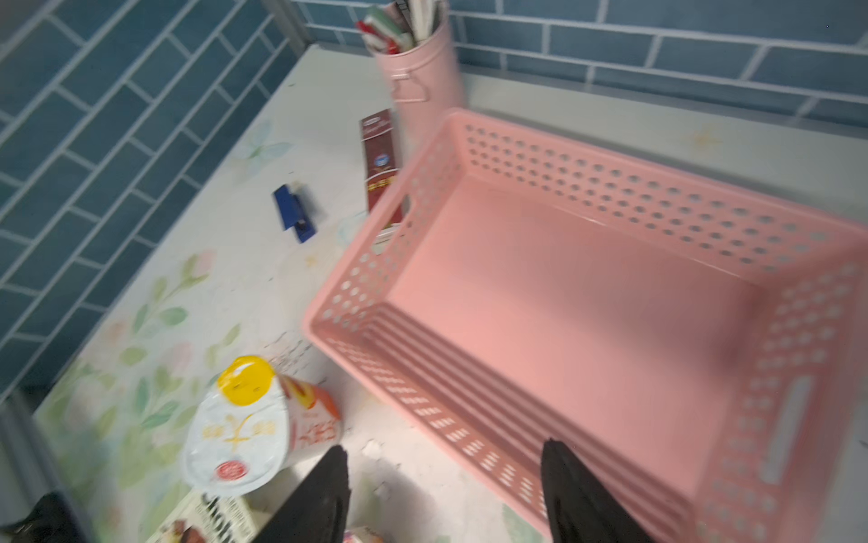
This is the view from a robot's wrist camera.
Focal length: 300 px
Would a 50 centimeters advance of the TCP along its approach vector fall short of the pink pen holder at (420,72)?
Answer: nope
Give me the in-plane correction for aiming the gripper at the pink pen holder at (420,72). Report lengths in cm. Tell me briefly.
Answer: Move the gripper 2.3 centimeters left and 12.9 centimeters up.
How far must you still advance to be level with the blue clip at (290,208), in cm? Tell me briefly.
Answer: I'd say 34.2 centimeters.
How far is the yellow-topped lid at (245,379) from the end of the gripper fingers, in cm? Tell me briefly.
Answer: Approximately 22.0 centimeters.
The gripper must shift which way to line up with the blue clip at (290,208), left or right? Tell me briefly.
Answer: I'd say left.
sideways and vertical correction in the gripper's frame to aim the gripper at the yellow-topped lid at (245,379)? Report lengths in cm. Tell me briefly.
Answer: The gripper should go 15.8 centimeters left and 8.9 centimeters down.
